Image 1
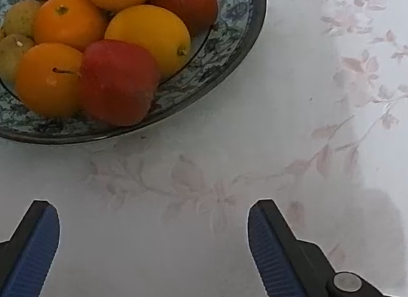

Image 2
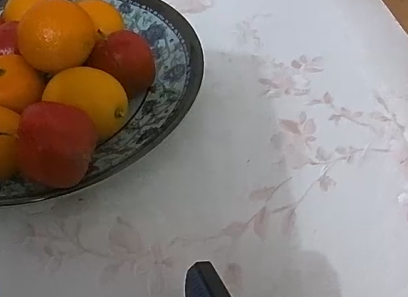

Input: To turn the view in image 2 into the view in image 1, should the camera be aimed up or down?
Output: down
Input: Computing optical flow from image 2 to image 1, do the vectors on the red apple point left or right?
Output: right
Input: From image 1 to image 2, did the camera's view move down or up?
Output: up
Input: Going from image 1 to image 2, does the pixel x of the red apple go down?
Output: yes
